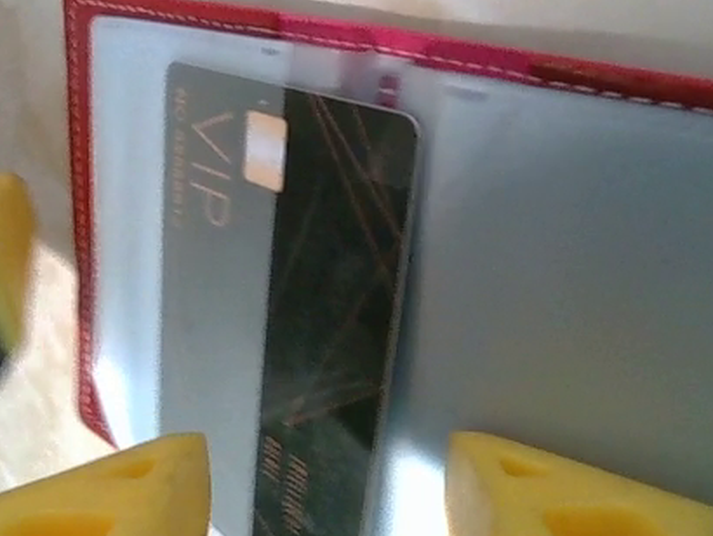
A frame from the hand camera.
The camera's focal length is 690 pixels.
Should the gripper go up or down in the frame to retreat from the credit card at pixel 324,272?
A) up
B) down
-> B)
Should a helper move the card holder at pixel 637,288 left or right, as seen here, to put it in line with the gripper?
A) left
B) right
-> A)
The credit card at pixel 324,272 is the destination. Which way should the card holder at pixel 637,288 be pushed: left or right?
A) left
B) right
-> A)
